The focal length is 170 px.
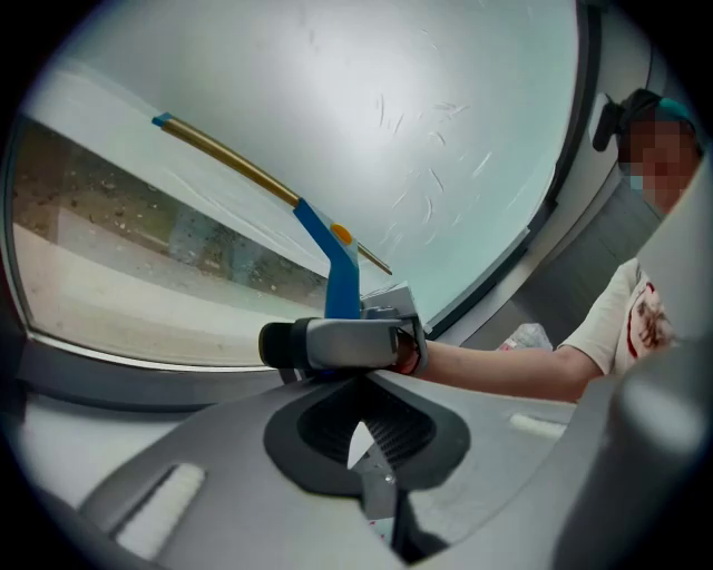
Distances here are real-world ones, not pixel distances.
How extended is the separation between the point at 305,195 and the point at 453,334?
7.297ft

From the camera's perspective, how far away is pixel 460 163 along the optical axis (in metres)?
0.21

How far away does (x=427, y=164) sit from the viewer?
19.2cm

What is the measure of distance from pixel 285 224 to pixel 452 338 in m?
2.22

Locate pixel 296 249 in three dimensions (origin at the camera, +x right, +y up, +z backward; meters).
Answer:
(-0.075, 0.044, -0.198)

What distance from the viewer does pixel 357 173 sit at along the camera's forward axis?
0.16m

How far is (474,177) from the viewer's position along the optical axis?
0.26 meters

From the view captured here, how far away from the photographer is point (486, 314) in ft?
5.73

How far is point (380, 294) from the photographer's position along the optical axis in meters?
0.20

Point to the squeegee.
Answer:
(341,274)

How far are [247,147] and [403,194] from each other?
192 mm

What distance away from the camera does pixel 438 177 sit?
218mm

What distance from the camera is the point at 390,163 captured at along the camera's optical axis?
0.17m

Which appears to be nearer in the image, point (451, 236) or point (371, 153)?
point (371, 153)

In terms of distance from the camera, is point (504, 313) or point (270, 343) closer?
point (270, 343)

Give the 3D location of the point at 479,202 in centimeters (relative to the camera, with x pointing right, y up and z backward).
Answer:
(29.6, 20.4, -33.2)

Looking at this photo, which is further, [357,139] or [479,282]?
[479,282]

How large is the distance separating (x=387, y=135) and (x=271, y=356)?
0.22 m
